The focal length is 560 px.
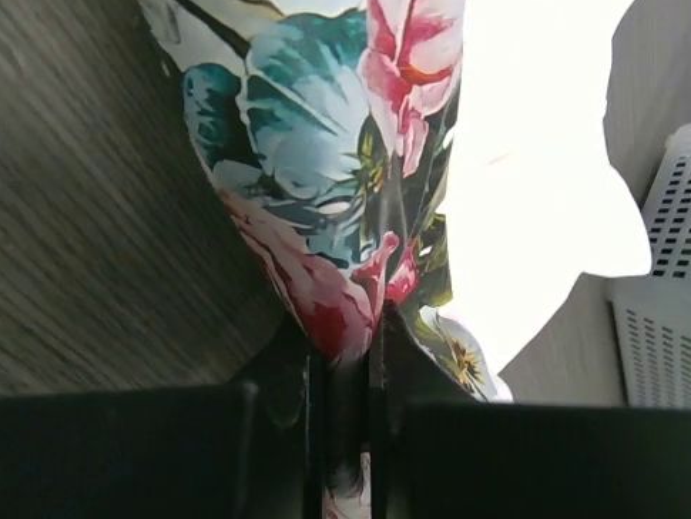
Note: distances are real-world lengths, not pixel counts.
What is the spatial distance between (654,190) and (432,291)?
0.363 metres

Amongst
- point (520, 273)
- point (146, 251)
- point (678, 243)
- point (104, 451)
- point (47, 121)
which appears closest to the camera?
point (104, 451)

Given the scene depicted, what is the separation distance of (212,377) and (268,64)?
0.098 metres

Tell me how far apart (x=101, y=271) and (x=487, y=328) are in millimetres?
171

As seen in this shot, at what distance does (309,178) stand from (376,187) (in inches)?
0.47

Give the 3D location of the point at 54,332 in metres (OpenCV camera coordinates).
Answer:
(-0.061, 0.015, 0.118)

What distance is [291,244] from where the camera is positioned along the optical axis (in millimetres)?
94

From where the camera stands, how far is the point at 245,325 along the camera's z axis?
15.7cm

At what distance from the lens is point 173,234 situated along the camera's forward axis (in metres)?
0.134

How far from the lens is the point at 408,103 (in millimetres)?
102

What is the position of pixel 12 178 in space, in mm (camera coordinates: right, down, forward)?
(-63, -15, 106)

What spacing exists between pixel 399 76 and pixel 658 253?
1.231ft

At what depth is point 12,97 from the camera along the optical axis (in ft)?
0.336

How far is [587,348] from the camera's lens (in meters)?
0.410

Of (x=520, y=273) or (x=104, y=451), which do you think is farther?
(x=520, y=273)

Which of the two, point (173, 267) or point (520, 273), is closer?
point (173, 267)

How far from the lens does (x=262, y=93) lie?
0.262 feet

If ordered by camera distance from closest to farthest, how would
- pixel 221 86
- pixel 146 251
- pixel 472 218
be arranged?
pixel 221 86 < pixel 146 251 < pixel 472 218

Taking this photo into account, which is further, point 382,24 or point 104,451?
point 382,24

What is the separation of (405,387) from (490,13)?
0.160 meters

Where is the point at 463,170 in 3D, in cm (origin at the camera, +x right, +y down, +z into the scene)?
(4.3, -3.2, 20.1)

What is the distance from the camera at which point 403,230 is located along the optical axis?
11.6cm

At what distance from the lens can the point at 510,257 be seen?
0.244m
